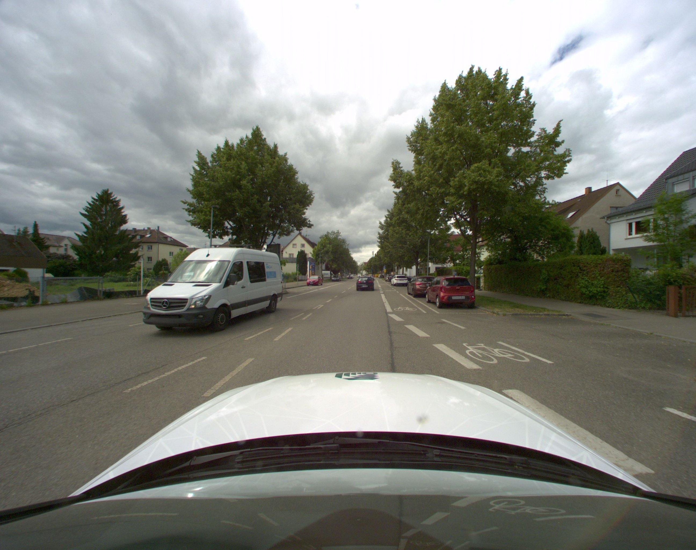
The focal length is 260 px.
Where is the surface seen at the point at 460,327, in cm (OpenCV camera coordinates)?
(312, 154, 754)

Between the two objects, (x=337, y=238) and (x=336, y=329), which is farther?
(x=337, y=238)

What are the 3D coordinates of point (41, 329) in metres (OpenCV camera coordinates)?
(-9.40, 1.66, 7.85)

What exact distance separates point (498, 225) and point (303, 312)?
12.6 m

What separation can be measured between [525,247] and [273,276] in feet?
53.7

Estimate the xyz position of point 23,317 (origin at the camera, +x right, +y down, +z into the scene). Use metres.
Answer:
(-11.60, 1.54, 9.17)

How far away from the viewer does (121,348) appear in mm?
5696

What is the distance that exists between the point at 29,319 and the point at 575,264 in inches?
842

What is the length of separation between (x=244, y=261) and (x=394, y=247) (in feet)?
93.2

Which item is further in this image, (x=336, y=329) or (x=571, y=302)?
(x=571, y=302)

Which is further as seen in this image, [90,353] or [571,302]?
[571,302]

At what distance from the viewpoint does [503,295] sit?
55.1 ft

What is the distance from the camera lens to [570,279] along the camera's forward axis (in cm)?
1202

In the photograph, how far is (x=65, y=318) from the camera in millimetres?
9282

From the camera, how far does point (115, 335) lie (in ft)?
22.8

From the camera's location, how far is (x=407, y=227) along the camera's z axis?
33.5 metres

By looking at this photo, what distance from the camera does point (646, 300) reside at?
33.5 feet

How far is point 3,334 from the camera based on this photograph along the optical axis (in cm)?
718

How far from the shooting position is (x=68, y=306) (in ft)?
38.8

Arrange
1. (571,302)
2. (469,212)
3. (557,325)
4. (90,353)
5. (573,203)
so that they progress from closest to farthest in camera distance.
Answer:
1. (90,353)
2. (557,325)
3. (571,302)
4. (469,212)
5. (573,203)

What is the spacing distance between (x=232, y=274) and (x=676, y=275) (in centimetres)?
1619

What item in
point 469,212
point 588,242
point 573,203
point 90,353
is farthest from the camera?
point 573,203

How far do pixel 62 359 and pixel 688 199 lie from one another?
31.6 meters
